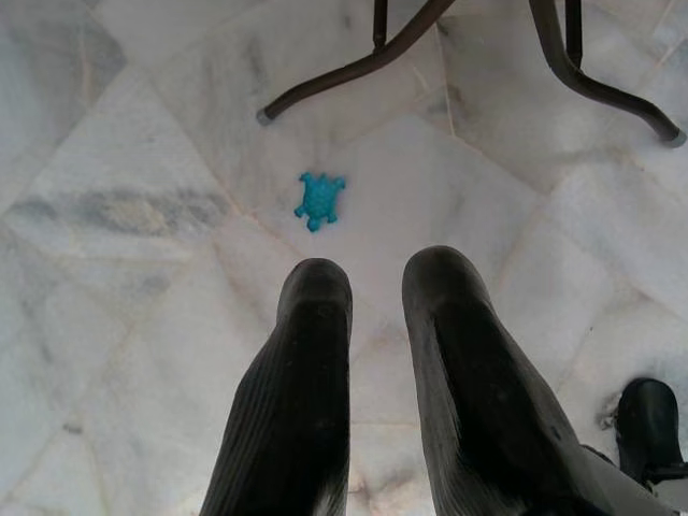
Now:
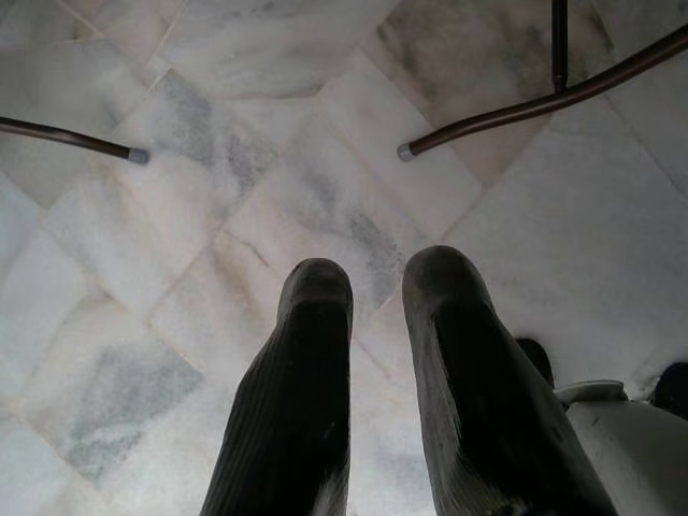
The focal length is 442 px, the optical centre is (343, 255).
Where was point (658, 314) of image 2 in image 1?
out of view
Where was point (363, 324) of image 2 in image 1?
hidden
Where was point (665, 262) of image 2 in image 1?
out of view
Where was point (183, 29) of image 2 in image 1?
out of view
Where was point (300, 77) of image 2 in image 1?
hidden
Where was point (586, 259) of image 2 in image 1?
out of view
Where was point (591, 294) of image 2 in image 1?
out of view
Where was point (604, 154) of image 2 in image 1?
out of view
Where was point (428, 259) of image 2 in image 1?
on the gripper
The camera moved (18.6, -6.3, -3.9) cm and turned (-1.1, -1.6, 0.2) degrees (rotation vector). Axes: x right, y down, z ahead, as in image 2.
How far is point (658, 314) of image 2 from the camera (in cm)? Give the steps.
In image 1: out of view, so can't triangulate
Depth ≈ 62.2 cm
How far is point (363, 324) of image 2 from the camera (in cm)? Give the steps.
In image 1: hidden, so can't triangulate
Depth ≈ 68.0 cm
